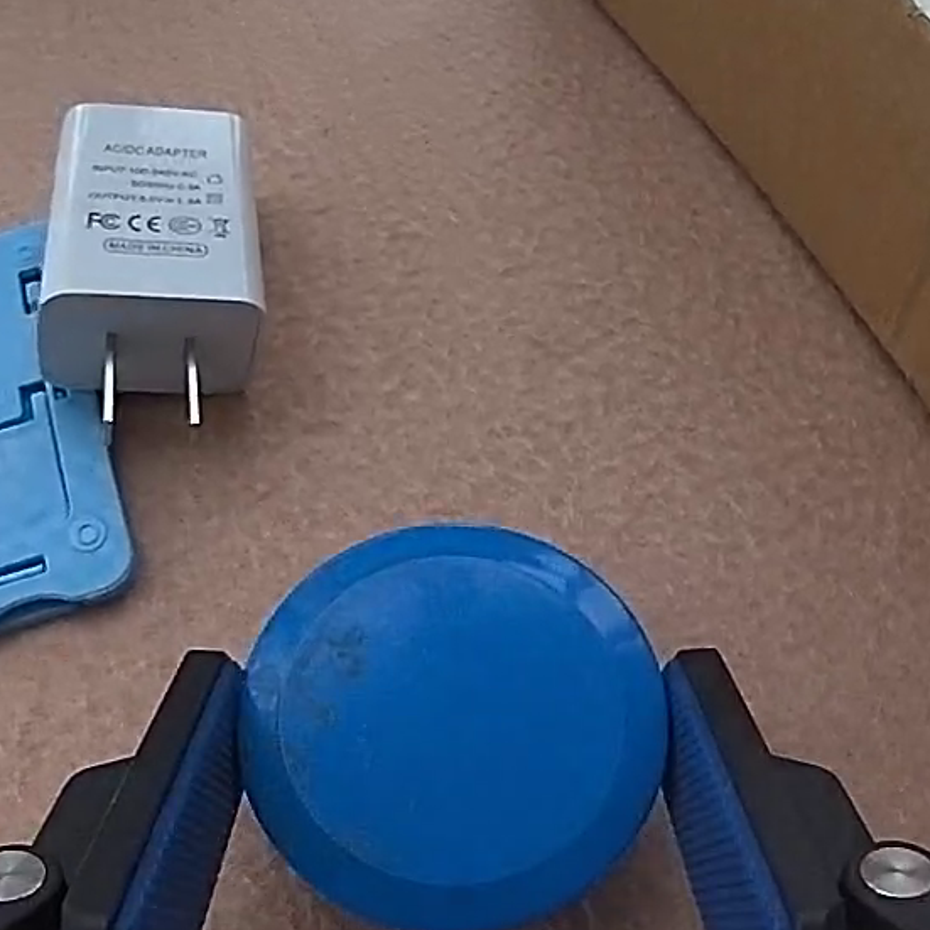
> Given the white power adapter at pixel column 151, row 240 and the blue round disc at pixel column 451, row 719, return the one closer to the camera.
the blue round disc
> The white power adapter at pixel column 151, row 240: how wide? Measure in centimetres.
3.3 cm
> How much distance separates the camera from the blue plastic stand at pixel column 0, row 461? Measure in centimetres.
15.1 cm
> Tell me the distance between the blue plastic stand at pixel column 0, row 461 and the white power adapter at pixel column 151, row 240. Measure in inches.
1.7 in
